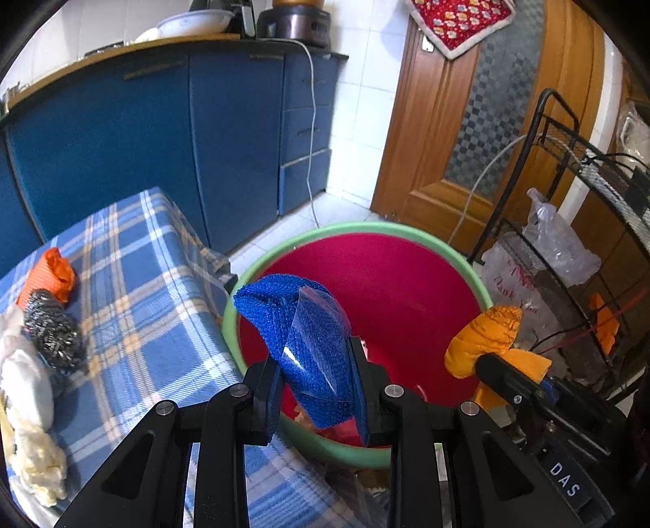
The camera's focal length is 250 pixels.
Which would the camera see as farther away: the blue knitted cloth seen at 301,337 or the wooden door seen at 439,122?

The wooden door, by depth.

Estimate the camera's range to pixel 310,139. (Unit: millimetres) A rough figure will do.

Roughly 1004 mm.

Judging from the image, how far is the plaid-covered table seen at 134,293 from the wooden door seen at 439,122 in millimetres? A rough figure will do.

I'd say 1100 mm.

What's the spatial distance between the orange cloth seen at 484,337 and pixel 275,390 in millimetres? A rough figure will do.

Around 126 mm, point to point.

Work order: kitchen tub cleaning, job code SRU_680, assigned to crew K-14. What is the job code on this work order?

The job code is SRU_680.

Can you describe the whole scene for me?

A gripper holds a bunched blue cloth over a large round tub in what looks like a kitchen. A table with a checked cover and some cleaning items is on the left, and a black wire rack stands on the right. Cabinets and a wooden door are in the background.

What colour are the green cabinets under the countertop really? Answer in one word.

Blue

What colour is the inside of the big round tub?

Deep pinkish red

